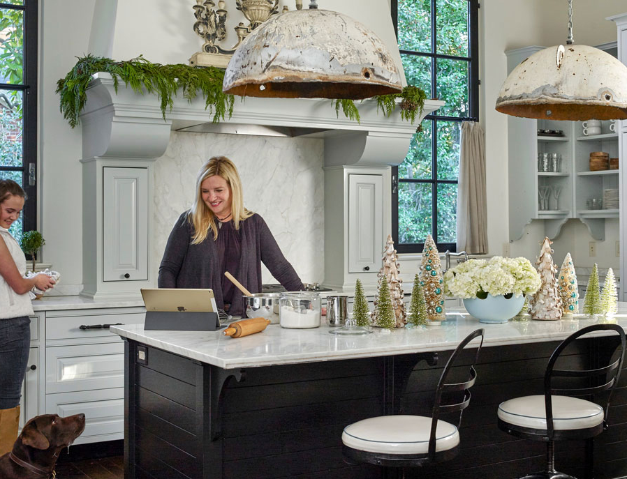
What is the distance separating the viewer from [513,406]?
3.22m

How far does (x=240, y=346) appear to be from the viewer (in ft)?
9.77

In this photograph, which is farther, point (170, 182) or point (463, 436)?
point (170, 182)

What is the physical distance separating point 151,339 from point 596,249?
4.76 m

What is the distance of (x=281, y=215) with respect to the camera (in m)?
5.92

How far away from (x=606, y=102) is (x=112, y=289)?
118 inches

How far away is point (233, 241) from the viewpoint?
13.4 ft

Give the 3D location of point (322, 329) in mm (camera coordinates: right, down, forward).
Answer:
(37, 374, 3441)

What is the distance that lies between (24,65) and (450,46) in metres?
3.35

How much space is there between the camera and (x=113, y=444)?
4.91m

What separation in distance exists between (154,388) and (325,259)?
2.79 m

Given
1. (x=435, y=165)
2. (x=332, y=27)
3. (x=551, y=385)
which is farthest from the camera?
(x=435, y=165)

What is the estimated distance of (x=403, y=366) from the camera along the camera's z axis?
327cm

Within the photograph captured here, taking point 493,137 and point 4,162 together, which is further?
point 493,137

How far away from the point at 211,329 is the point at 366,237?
2564 mm

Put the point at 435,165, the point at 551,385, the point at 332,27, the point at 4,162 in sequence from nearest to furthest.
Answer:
the point at 332,27, the point at 551,385, the point at 4,162, the point at 435,165

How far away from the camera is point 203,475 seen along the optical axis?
2929 millimetres

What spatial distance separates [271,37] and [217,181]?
1.23 meters

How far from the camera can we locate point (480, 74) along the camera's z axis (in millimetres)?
6864

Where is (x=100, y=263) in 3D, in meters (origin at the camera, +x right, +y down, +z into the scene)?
(-1.25, 0.14, 4.93)

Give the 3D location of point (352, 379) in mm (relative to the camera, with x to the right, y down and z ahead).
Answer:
(150, 543, 3195)

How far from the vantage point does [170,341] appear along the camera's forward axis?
3.13 m

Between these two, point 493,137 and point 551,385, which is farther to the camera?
point 493,137
